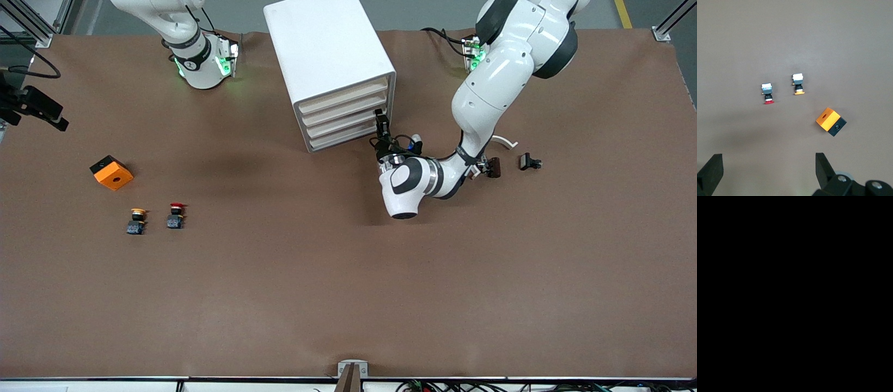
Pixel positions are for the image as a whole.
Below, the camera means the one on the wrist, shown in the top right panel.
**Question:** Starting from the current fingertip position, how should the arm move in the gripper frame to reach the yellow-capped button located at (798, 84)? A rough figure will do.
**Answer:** right: 83 millimetres / up: 63 millimetres / forward: 432 millimetres

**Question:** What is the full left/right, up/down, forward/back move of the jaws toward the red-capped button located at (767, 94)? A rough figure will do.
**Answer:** left: 29 millimetres / up: 26 millimetres / forward: 436 millimetres

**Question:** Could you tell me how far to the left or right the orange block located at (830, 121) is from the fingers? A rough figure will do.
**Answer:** right: 194 millimetres

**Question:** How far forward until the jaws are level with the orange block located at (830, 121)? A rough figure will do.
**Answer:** ~384 millimetres

